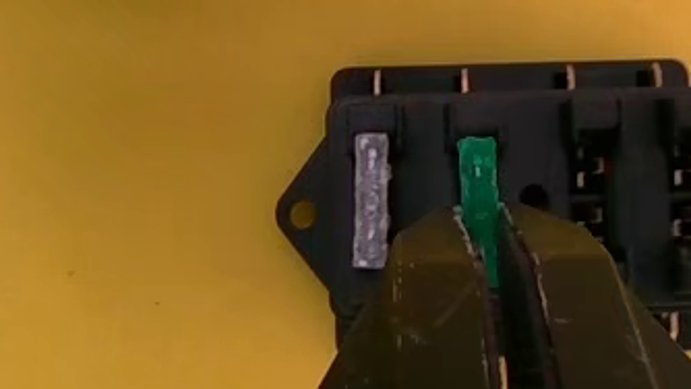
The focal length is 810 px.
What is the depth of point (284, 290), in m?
0.145
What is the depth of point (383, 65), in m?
0.151
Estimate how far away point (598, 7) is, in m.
0.153
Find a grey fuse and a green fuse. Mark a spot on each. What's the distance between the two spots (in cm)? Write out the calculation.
Grey fuse: at (369, 201), depth ~ 12.2 cm
Green fuse: at (474, 176), depth ~ 10.6 cm
Offset across the image ~ 1.5 cm
Depth offset = 12.2 - 10.6 = 1.6 cm
Straight-line distance = sqrt(offset across the image**2 + depth offset**2) = sqrt(1.5**2 + 1.6**2) = 2.2 cm
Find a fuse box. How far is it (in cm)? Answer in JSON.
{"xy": [615, 181], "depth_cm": 12.6}
